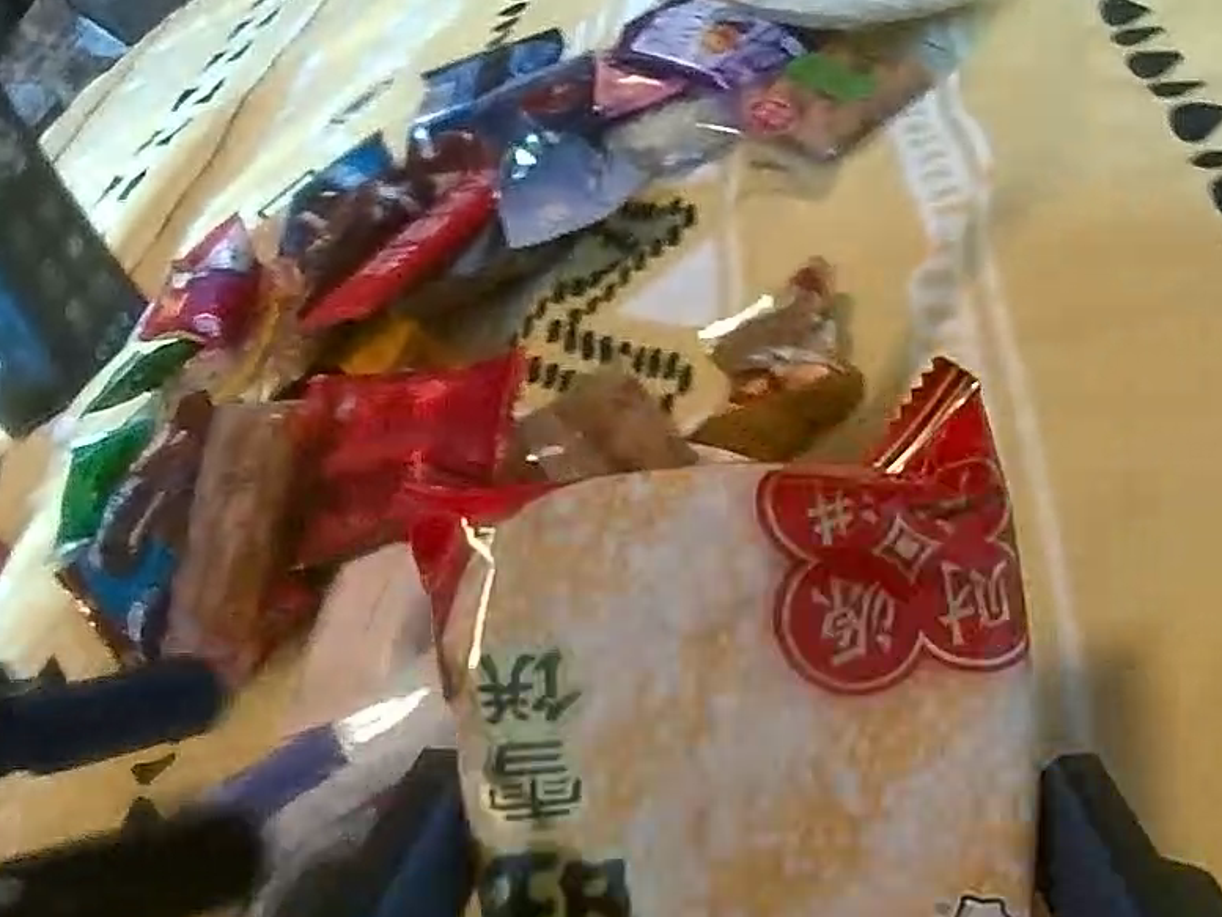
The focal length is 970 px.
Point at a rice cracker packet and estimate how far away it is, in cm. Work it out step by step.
Position in the image: (744, 779)
Endpoints: (469, 820), (1034, 728)
Size in the image = √((1034 − 469)² + (820 − 728)²) = 572 px
True size ≈ 6.6 cm
Distance = focal length × true size / size in the image = 970 × 6.6 / 572 = 11.2 cm
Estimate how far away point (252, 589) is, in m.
0.248
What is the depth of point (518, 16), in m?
0.492
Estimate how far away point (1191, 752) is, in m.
0.149
